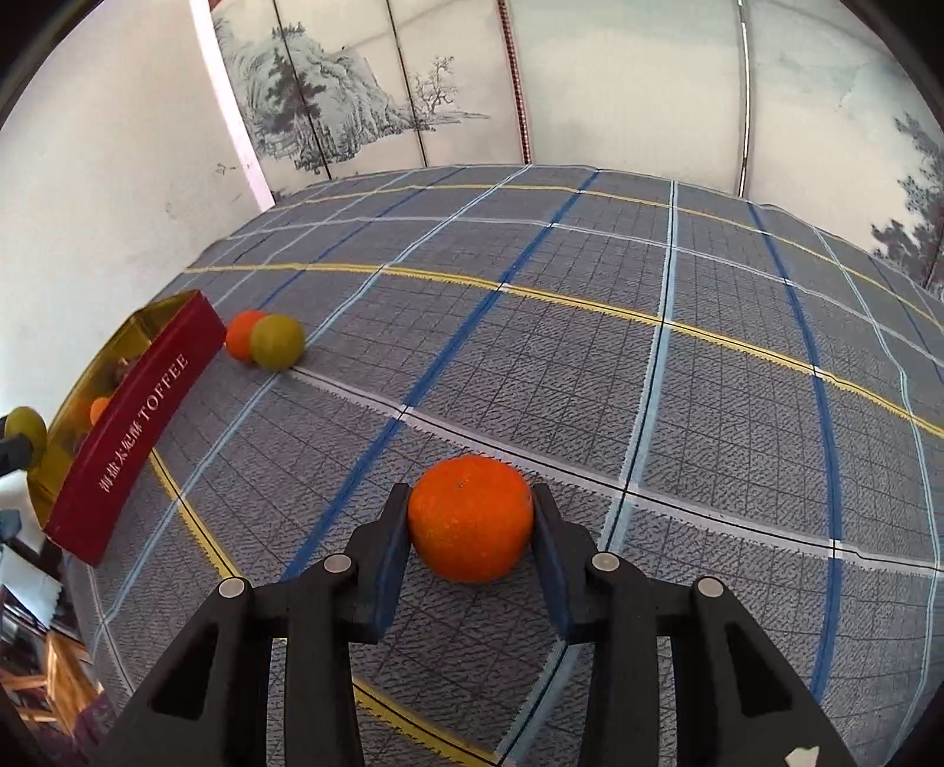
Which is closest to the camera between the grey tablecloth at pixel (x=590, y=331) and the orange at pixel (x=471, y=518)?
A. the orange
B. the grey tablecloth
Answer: A. the orange
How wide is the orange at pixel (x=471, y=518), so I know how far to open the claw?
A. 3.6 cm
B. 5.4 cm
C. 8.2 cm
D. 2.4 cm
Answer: A. 3.6 cm
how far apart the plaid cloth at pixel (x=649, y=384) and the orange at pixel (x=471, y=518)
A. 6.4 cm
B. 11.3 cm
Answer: B. 11.3 cm
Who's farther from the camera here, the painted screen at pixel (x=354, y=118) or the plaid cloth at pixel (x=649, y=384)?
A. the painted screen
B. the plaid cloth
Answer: A. the painted screen
